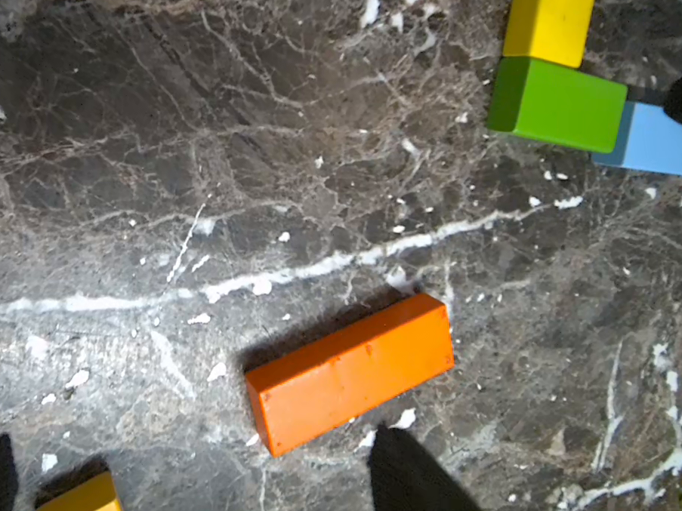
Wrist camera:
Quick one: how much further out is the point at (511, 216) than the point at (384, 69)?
roughly 59 millimeters
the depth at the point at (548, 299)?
roughly 297 millimeters
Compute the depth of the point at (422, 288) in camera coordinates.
roughly 253 millimeters
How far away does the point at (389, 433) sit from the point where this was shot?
roughly 102 millimeters
